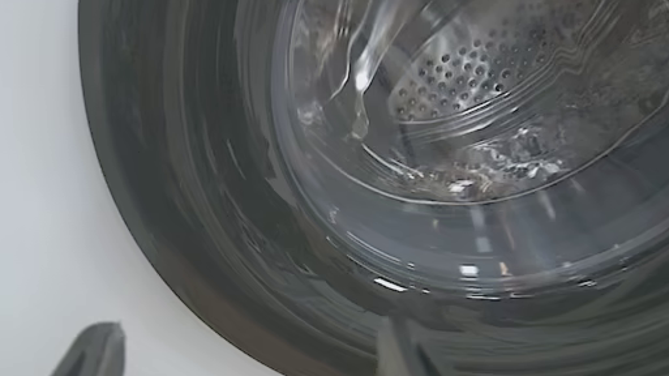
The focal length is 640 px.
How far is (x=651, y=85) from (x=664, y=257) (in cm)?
11.5

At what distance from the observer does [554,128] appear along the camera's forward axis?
1.536ft

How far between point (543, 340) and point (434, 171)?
0.14 m

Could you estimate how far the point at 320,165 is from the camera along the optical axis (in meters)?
0.44

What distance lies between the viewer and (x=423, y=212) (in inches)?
18.97

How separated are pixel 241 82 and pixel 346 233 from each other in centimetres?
13.4

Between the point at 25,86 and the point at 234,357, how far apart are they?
264 mm

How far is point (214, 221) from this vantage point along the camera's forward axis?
0.41m

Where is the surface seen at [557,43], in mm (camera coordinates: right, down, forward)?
(140, -90, 433)

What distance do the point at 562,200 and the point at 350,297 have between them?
0.17 m

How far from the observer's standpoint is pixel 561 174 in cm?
48.3

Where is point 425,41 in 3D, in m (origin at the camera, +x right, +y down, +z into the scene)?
(0.056, -0.091, 0.423)

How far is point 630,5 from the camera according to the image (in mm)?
414

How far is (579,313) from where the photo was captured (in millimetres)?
468

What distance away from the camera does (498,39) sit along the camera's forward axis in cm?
43.0

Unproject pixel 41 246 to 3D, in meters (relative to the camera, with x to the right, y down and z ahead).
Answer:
(-0.215, 0.042, 0.449)

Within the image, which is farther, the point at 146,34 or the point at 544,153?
the point at 544,153

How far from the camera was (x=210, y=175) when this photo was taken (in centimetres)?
40.1

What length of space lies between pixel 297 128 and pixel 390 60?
7.3 centimetres
